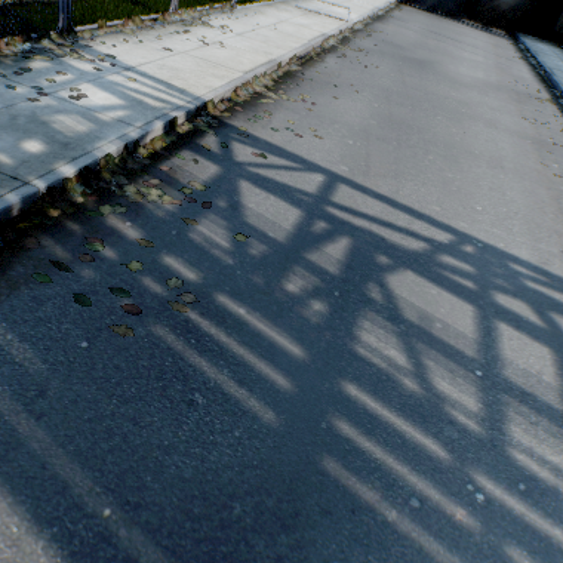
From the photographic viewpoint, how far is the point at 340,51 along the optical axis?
13474 mm

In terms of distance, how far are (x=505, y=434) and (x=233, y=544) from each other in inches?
89.1

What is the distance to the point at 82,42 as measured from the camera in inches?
314

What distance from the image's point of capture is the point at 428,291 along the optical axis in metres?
4.98

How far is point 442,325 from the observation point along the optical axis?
4.59m

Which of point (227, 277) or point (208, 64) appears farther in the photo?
point (208, 64)

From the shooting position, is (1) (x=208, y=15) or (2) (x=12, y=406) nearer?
(2) (x=12, y=406)

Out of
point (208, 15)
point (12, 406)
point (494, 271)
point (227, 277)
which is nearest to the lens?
point (12, 406)

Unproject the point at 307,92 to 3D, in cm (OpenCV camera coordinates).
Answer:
(51, -387, 948)

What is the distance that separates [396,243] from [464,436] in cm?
252

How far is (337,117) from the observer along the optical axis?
867cm

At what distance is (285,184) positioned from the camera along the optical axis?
607 cm

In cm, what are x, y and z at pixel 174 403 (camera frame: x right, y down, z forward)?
(-72, 81, 319)

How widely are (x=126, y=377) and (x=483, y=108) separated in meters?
11.8

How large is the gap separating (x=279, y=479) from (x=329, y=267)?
7.81 feet

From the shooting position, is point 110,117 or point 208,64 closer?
point 110,117

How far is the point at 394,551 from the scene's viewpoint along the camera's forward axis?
2828 millimetres

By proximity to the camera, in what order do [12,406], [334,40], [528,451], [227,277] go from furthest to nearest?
1. [334,40]
2. [227,277]
3. [528,451]
4. [12,406]

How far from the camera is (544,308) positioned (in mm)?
5264

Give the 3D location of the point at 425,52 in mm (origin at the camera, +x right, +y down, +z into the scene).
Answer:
(5140, -8223, 16736)

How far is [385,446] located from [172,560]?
1.57m

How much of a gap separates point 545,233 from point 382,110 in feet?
14.5

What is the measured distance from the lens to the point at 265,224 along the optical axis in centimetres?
520
